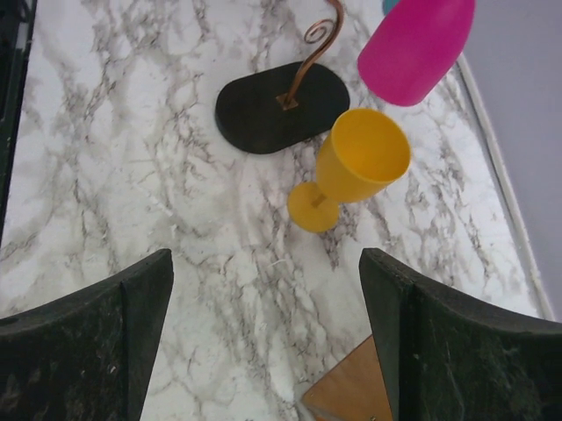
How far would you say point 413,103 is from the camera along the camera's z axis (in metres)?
0.35

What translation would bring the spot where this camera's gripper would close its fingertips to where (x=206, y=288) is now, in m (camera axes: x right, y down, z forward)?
(-0.082, 0.071, 0.256)

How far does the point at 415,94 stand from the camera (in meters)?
0.34

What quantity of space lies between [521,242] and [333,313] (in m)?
0.37

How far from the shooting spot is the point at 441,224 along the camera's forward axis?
53.2 centimetres

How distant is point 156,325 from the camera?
0.419 feet

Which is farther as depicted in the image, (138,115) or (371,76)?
(138,115)

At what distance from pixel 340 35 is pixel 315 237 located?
387 millimetres

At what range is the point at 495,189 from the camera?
591 mm

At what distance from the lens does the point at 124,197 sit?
415mm

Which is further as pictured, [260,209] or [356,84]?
[356,84]

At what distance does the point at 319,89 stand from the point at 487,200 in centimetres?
33.8

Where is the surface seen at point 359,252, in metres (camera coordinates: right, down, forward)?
(0.106, 0.055, 0.475)

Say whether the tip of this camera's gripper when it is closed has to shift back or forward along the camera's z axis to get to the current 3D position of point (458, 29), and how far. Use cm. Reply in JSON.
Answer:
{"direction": "forward", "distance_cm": 13.8}

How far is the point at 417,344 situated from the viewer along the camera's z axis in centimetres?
9.1

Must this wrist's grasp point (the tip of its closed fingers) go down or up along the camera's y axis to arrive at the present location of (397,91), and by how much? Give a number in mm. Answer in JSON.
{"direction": "up", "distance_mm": 135}

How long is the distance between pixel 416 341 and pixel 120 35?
22.20 inches

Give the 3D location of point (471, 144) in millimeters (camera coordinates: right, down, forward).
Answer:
(337, -121, 613)

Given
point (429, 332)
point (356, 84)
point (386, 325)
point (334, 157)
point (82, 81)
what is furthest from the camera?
point (356, 84)

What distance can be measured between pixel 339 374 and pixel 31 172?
1.408 feet

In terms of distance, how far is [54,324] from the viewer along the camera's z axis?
72mm

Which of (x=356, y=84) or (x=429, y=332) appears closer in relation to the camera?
(x=429, y=332)

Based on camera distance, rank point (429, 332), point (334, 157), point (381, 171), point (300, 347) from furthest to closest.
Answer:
point (300, 347), point (381, 171), point (334, 157), point (429, 332)

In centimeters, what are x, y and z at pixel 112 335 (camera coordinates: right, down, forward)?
(-4.6, 3.4, 9.4)

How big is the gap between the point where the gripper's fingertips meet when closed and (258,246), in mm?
292

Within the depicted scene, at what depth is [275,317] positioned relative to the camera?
0.41 meters

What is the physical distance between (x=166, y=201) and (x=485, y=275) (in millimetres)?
473
